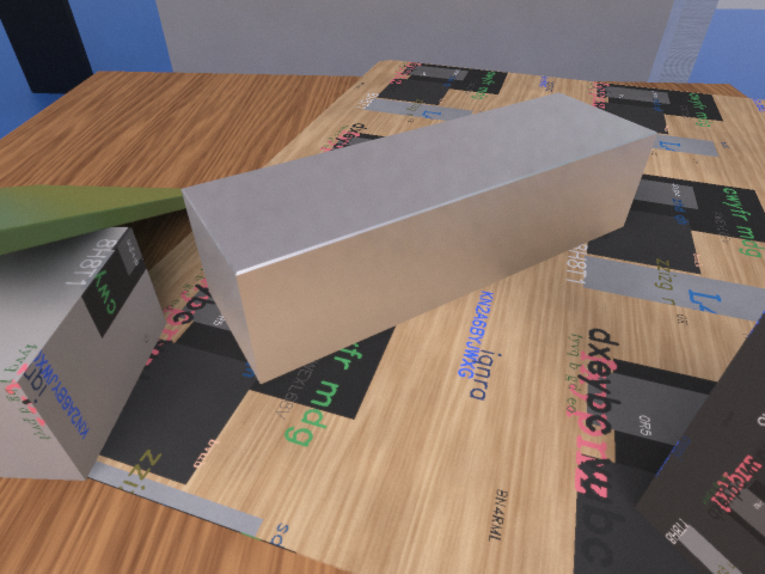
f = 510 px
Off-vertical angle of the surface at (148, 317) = 0°
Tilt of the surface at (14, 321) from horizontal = 0°
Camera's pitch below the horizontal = 40°
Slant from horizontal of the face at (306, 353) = 90°
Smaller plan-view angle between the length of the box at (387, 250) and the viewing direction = 58°
